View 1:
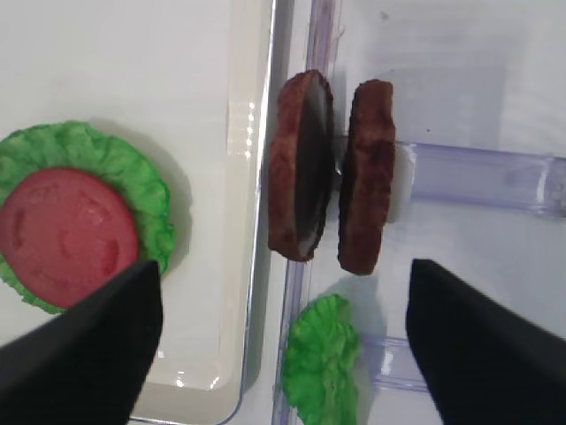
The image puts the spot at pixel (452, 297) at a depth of 10 cm.
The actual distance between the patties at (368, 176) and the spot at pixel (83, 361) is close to 12 cm.
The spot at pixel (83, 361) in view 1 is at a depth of 8 cm.
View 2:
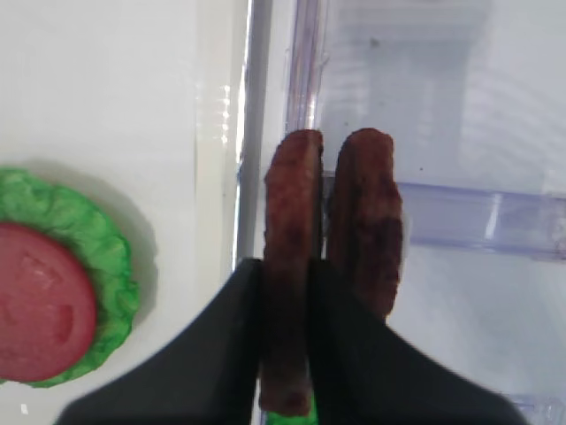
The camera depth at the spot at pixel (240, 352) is 8 cm.
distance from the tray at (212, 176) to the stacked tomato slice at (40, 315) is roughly 11 cm
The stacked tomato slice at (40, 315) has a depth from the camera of 21 cm.
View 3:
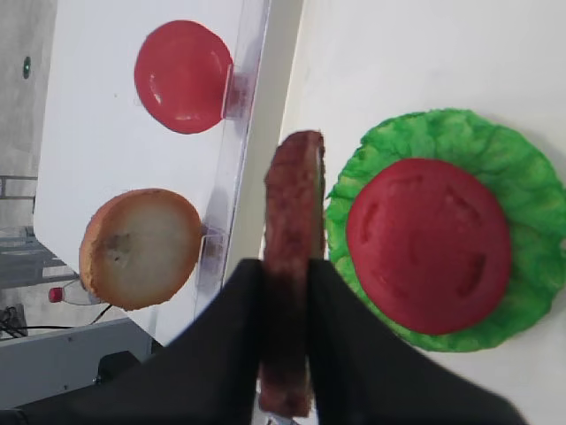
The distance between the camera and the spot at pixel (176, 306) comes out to 41 cm.
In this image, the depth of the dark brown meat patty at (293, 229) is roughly 11 cm.
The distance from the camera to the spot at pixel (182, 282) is 35 cm.
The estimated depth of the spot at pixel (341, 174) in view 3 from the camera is 25 cm.
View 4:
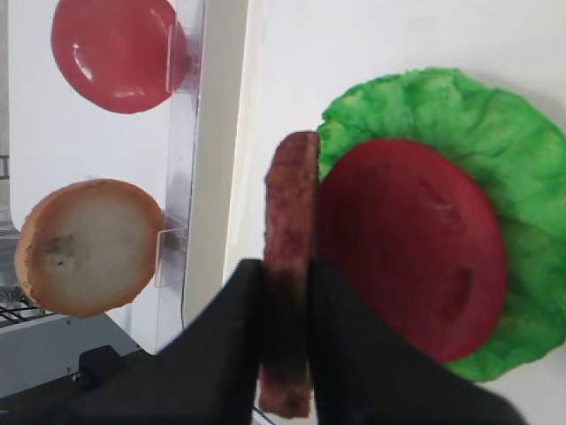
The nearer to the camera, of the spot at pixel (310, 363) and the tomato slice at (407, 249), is the spot at pixel (310, 363).
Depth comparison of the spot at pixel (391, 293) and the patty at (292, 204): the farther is the spot at pixel (391, 293).
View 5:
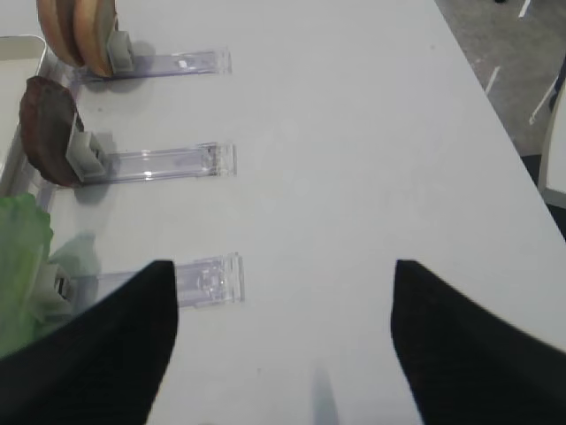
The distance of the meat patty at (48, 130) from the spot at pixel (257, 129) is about 19 cm.
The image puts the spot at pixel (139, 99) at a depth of 47 cm.
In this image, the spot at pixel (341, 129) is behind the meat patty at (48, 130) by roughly 10 cm.
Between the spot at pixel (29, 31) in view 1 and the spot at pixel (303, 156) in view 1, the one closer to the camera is the spot at pixel (303, 156) in view 1.
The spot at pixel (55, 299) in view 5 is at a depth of 30 cm.
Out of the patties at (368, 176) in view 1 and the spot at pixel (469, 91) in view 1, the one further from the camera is the spot at pixel (469, 91) in view 1.
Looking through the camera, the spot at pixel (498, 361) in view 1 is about 8 cm away.
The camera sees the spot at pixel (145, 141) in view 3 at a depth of 45 cm.
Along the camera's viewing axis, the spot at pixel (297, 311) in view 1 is 28 cm out.
